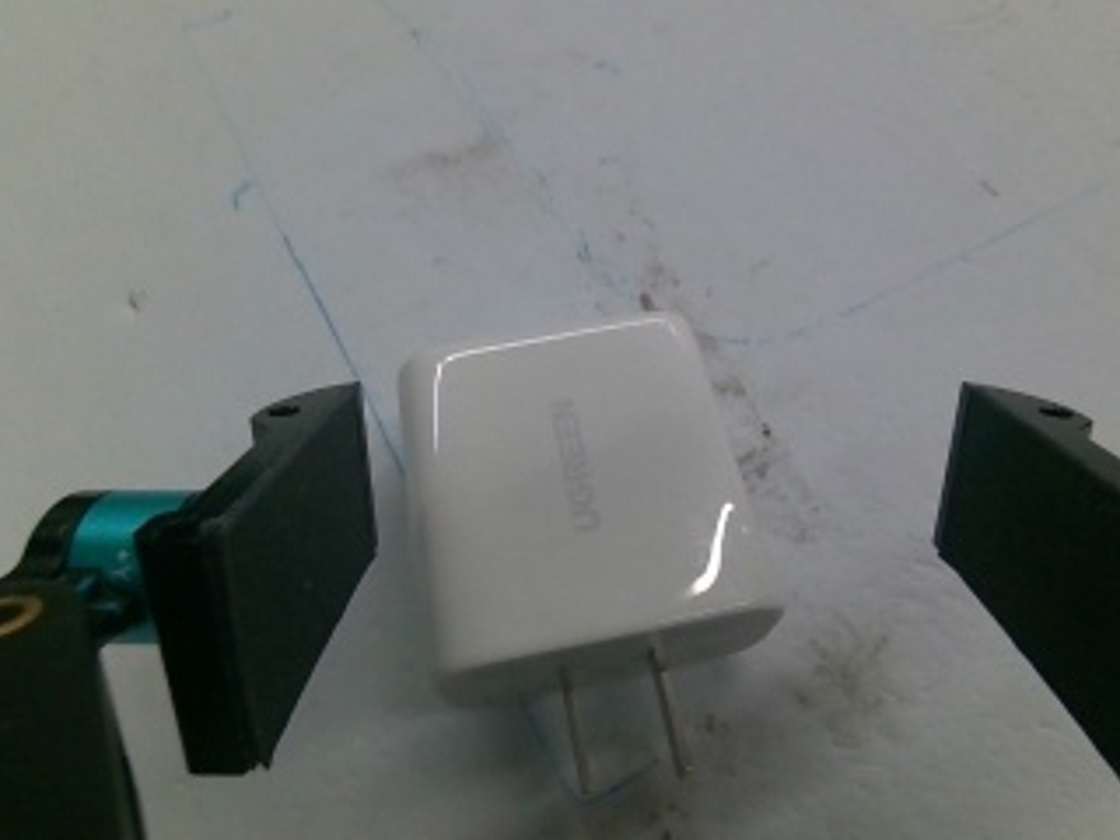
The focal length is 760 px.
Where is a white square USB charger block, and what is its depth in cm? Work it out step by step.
Location: (600, 575)
Opposite edges: (430, 584), (751, 529)
Size in the image = sqrt((751 - 430)^2 + (584 - 529)^2) = 326 px
Physical size: about 4.4 cm
Distance = focal length * physical size / size in the image = 760 * 4.4 / 326 = 10.3 cm
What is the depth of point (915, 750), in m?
0.11
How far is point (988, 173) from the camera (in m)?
0.17
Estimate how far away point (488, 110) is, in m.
0.18
